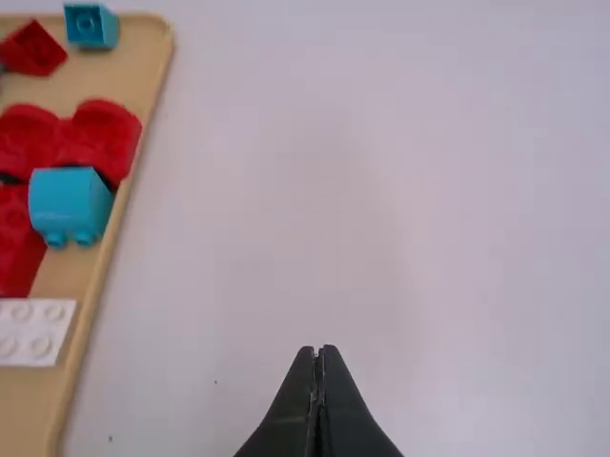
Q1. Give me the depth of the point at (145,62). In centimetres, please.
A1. Somewhere near 30.4 cm.

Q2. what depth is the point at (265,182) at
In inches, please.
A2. Roughly 9.6 in.

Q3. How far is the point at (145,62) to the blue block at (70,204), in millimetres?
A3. Just about 163 mm.

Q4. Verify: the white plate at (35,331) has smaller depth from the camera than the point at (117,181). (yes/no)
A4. Yes.

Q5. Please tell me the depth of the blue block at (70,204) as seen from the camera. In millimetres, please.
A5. The depth is 200 mm.

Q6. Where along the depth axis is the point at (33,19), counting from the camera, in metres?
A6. 0.288 m or so.

